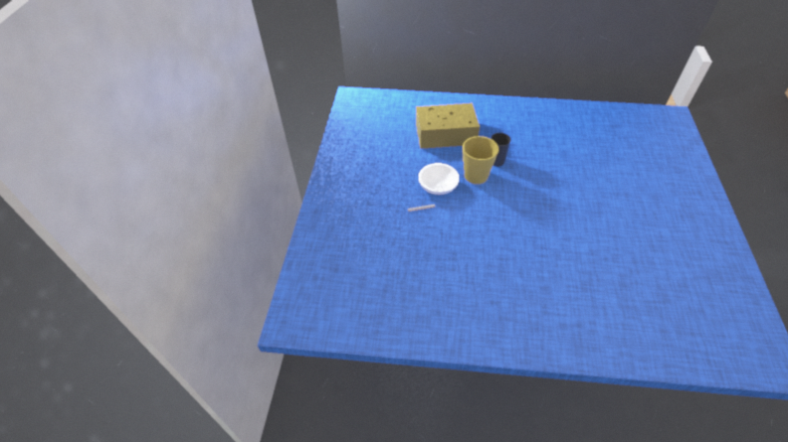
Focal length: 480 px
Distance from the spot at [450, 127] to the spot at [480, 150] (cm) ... 10.3
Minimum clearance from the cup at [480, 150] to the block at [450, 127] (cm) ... 7.5
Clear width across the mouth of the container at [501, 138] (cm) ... 4.5
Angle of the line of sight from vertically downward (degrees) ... 41
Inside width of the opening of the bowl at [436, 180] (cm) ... 8.3
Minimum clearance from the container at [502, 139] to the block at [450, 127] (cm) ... 5.1
